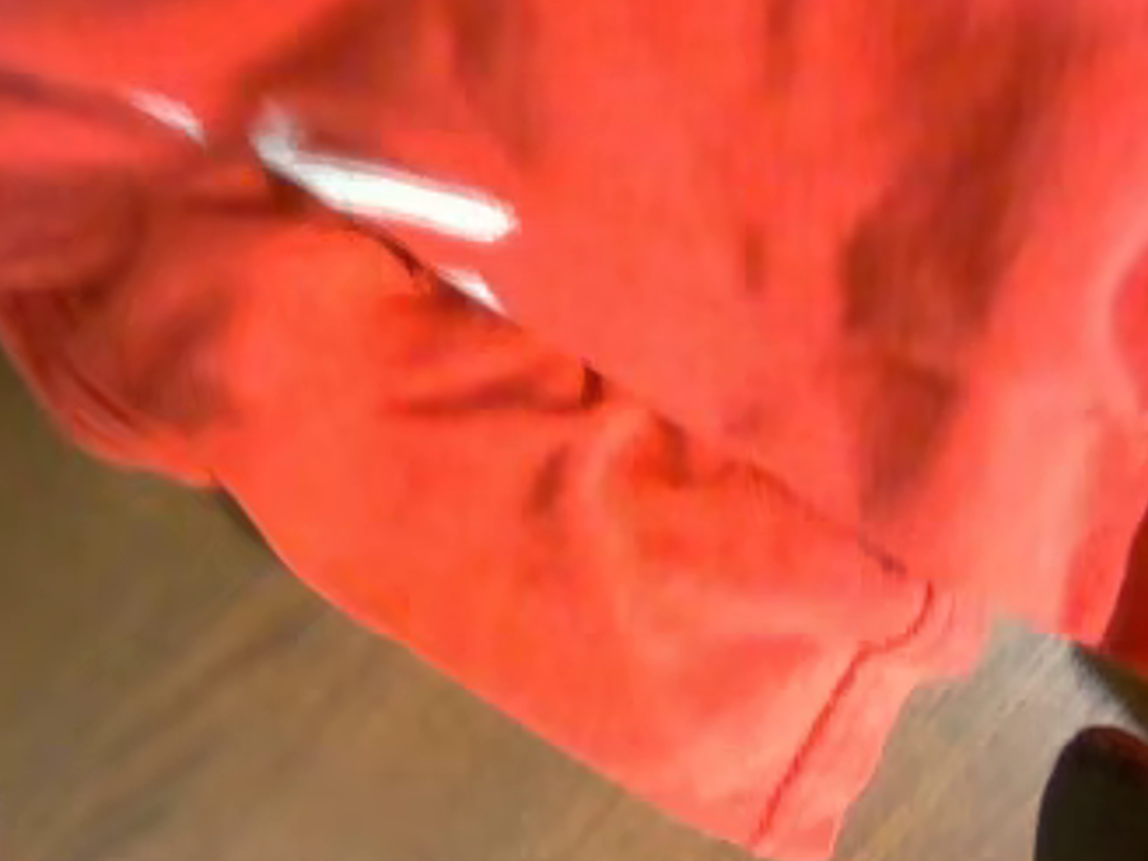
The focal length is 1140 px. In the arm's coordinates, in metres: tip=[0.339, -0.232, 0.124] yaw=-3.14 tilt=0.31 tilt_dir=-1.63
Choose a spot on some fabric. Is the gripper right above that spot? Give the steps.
Fabric: pixel (820, 197)
Going straight down, the gripper lands at: (501, 459)
Offset right in the image: about 0.061 m
Offset up in the image: about 0.051 m
Image right, in the arm's axes = (cos(yaw), sin(yaw)) = (cos(-3.14), sin(-3.14)) = (-1.000, -0.002)
Image up, in the arm's axes = (-sin(yaw), cos(yaw)) = (0.002, -1.000)
Move = offset right * image right + offset up * image up = 0.061 * (-1.000, -0.002) + 0.051 * (0.002, -1.000) = (-0.061, -0.051) m
New position = tip + move = (0.339, -0.232) + (-0.061, -0.051) = (0.278, -0.283) m
Length of the move = sqrt((-0.061)^2 + (-0.051)^2) = 0.080 m
Lined up (within 0.02 m)? 0.080 >= 0.02, so no
